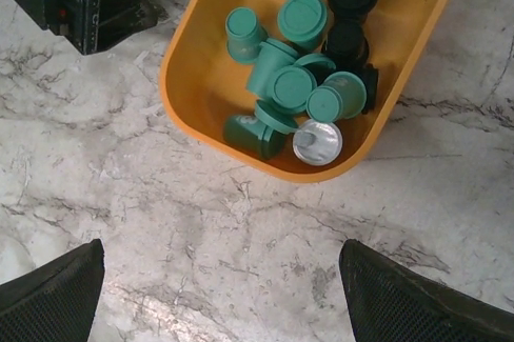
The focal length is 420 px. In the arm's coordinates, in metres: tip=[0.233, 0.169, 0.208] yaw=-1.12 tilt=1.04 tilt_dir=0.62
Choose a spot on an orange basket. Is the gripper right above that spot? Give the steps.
Orange basket: pixel (202, 83)
Spot straight below the gripper: (286, 258)
Gap right in the picture ≈ -0.065 m
Gap up in the picture ≈ 0.148 m
Picture right, in the arm's axes = (cos(yaw), sin(yaw)) = (cos(-1.12), sin(-1.12)) = (0.436, -0.900)
Picture up, in the arm's axes = (-sin(yaw), cos(yaw)) = (0.900, 0.436)
Move = gap right · picture right + gap up · picture up = -0.065 · (0.436, -0.900) + 0.148 · (0.900, 0.436) = (0.105, 0.123) m
Target = tip + move = (0.233, 0.169) + (0.105, 0.123) = (0.338, 0.292) m
Length of the move = √(0.105² + 0.123²) = 0.162 m
Lined up (within 0.02 m)? 0.162 ≥ 0.02, so no
